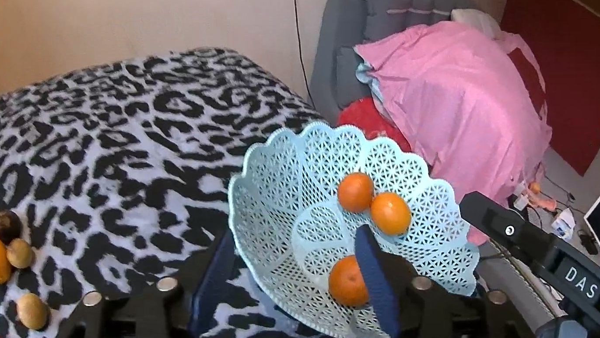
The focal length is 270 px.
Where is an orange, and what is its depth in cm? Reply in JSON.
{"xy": [346, 285], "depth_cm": 17.3}
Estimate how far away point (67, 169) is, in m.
0.219
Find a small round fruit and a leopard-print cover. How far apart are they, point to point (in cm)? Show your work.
Small round fruit: at (354, 193), depth ≈ 24.7 cm
Leopard-print cover: at (116, 162), depth ≈ 24.6 cm
Offset across the image ≈ 25.1 cm
Depth offset = 24.7 - 24.6 = 0.1 cm
Straight-line distance = √(offset across the image² + depth offset²) = √(25.1² + 0.1²) = 25.1 cm
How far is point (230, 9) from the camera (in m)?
1.056
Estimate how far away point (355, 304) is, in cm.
17.4
